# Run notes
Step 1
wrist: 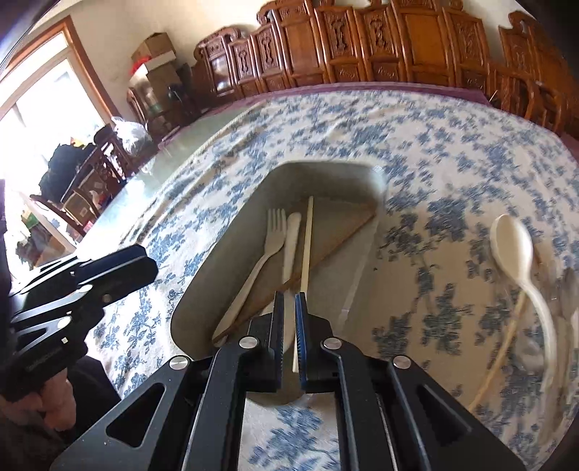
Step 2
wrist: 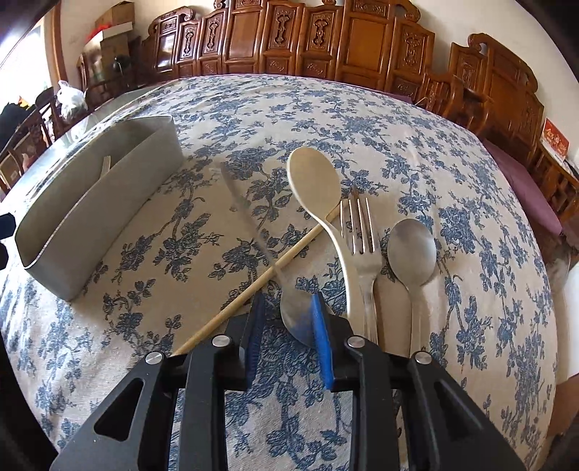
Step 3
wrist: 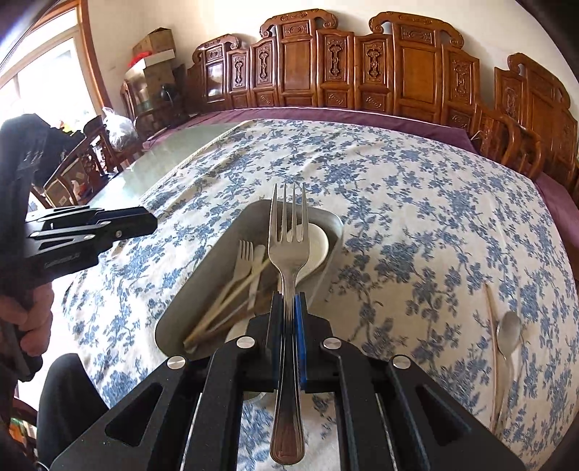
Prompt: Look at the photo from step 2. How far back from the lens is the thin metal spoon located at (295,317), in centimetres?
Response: 12.4

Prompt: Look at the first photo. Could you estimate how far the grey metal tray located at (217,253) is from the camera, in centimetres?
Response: 18.7

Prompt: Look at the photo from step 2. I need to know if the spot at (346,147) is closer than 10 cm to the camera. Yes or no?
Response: no

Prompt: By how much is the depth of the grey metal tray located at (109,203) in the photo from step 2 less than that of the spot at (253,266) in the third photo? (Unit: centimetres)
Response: 12.4

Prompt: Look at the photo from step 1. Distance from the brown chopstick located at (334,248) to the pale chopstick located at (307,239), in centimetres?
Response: 2.8

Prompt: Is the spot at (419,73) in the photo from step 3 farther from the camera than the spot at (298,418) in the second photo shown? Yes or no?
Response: yes

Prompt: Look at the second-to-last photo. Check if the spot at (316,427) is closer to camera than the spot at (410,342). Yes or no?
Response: yes

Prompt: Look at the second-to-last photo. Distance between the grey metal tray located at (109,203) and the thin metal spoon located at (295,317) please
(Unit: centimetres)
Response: 17.0

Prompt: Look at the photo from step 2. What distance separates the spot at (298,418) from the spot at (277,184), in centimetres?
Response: 18.0

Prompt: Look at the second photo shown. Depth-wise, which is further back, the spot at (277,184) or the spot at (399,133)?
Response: spot at (399,133)

